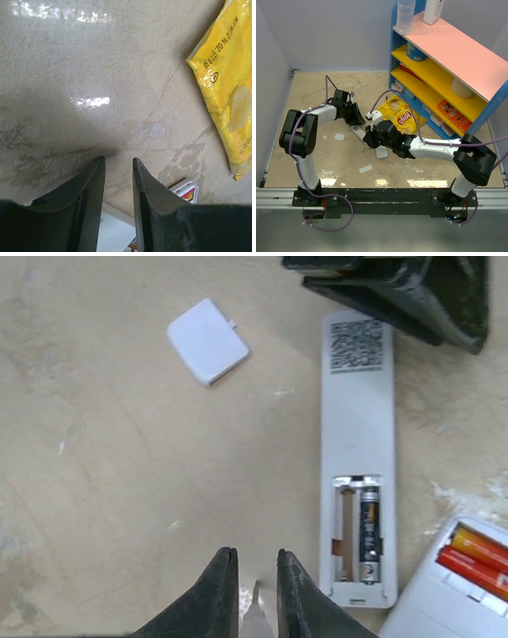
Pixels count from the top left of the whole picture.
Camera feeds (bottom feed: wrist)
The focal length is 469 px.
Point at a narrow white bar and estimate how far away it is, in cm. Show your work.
Position in the image: (356, 426)
Edge pixels: (321, 459), (395, 459)
Span in the image = 395 − 321 = 74 px
True span ≈ 3.5 cm
Depth = focal length × true span ÷ span in the image = 469 × 3.5 ÷ 74 = 22.2 cm
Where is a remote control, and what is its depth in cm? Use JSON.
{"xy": [427, 623], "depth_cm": 20.8}
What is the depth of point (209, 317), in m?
0.280
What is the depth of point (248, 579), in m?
0.252
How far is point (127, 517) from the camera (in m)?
0.279
